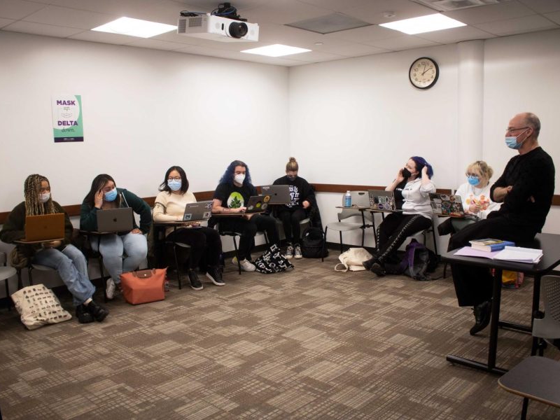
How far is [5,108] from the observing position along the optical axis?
5.34 metres

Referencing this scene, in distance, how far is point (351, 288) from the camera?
19.2 ft

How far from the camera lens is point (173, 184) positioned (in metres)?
6.05

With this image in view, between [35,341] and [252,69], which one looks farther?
[252,69]

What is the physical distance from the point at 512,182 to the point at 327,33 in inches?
115

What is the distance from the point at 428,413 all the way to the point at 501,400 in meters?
0.50

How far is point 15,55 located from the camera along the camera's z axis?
537 centimetres

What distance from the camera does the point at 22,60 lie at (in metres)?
5.43

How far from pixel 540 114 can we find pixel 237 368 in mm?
4600

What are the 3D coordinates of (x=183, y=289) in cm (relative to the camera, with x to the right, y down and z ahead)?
(-110, 91, 593)

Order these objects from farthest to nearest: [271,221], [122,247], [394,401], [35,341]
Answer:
[271,221] > [122,247] > [35,341] > [394,401]

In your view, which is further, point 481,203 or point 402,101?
point 402,101

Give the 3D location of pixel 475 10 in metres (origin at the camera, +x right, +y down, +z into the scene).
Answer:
(1.81, -1.85, 4.85)

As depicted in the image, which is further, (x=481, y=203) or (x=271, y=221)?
(x=271, y=221)

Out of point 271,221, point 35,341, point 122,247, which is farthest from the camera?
point 271,221

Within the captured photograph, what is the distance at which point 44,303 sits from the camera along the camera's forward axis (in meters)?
4.87

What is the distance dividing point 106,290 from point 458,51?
5.09 metres

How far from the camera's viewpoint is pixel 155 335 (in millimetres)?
4494

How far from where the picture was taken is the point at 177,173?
20.0ft

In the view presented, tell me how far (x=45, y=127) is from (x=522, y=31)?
543cm

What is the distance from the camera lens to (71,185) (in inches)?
231

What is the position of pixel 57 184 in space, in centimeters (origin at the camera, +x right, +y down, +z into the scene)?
(-247, -28, 575)

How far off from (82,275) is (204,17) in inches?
107
